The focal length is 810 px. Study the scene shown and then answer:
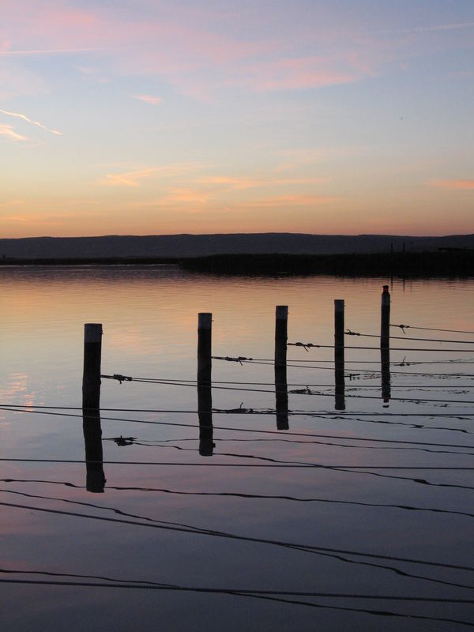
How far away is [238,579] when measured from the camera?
7715 mm

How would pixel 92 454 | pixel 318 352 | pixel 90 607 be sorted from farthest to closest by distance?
pixel 318 352
pixel 92 454
pixel 90 607

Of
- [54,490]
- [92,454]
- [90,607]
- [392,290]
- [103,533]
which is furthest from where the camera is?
[392,290]

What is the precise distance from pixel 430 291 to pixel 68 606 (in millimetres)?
64239

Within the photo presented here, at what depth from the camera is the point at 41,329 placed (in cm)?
3869

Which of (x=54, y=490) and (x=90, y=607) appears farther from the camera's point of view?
(x=54, y=490)

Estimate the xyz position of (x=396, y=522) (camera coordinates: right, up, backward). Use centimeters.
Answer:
(182, -236, -924)

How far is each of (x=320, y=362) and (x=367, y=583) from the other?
58.9 ft

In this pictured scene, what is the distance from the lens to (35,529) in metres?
9.14

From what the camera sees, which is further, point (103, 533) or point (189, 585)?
point (103, 533)

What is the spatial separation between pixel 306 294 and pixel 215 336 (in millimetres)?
31940

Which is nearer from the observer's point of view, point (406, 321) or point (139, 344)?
point (139, 344)

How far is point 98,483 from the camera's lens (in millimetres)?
11164

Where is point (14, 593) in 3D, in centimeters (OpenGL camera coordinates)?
(-203, -254, -740)

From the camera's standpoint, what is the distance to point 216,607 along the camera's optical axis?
23.4ft

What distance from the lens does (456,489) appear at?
34.4ft

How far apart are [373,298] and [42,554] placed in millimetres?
53121

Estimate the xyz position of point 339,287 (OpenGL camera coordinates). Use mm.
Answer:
(9683, 2729, -76688)

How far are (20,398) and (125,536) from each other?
37.8 feet

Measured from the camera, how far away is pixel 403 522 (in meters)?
9.23

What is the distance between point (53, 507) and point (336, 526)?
11.4 ft

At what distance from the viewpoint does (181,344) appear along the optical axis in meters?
32.0

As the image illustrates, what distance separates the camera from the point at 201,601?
7273 millimetres
